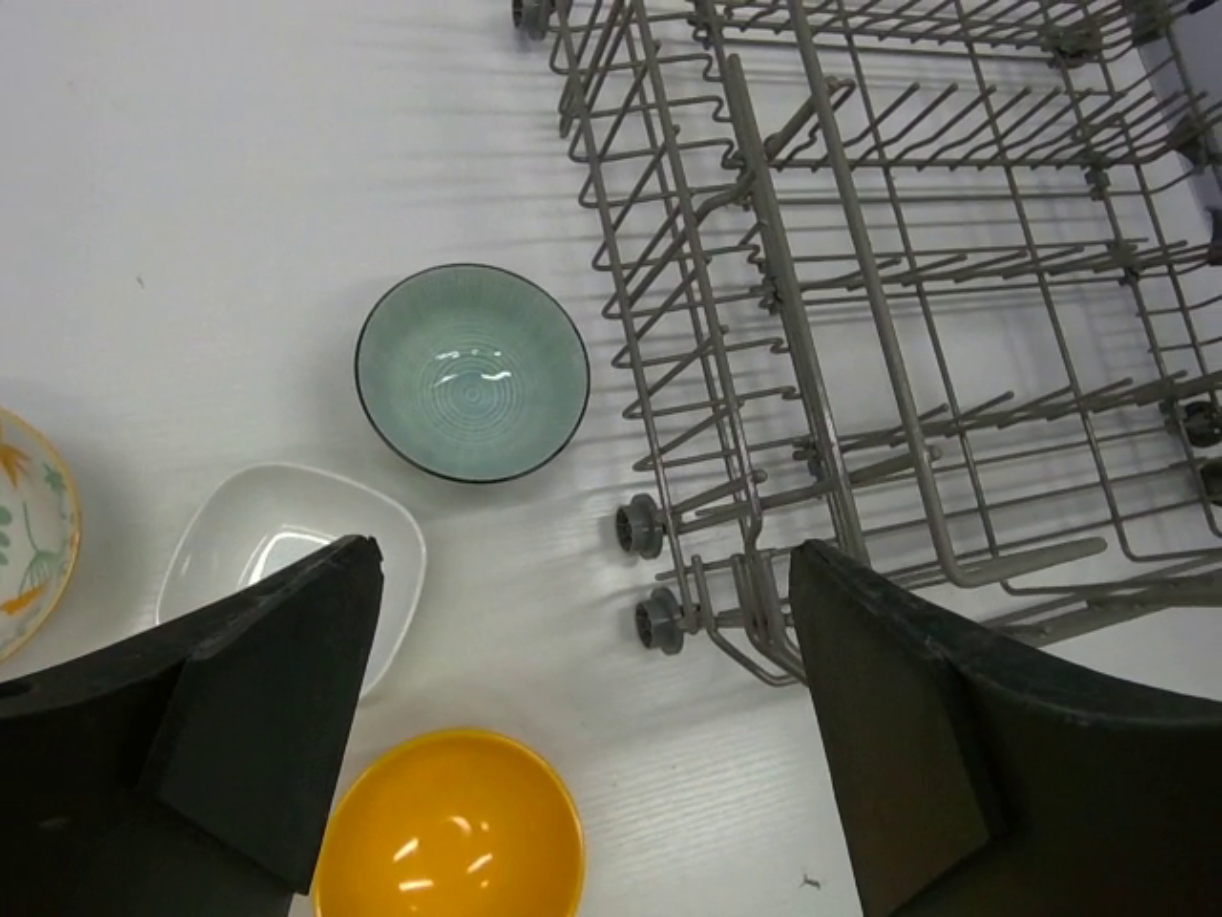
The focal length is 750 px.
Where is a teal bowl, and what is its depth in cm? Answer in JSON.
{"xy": [472, 363], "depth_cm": 39.1}
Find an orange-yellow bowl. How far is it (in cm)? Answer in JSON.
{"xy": [461, 822], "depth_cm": 34.4}
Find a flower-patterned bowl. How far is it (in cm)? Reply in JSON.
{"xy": [41, 507], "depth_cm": 33.2}
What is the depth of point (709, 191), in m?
0.474
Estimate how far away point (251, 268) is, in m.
0.395
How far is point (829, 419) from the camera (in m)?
0.241
